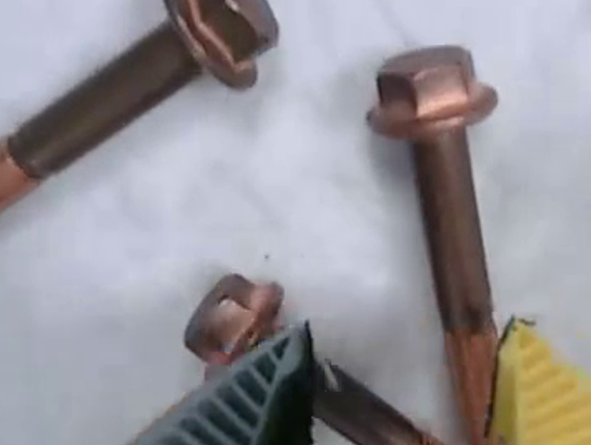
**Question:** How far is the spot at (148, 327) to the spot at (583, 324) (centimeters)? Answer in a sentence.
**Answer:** I'd say 8.2 centimetres.

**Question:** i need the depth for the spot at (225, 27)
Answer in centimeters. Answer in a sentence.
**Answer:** That's 10.9 centimetres.

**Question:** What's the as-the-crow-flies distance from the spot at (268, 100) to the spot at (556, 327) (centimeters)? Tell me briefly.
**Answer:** Straight line: 6.8 centimetres.

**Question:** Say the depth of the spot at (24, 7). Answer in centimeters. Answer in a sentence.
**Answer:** It's 12.7 centimetres away.

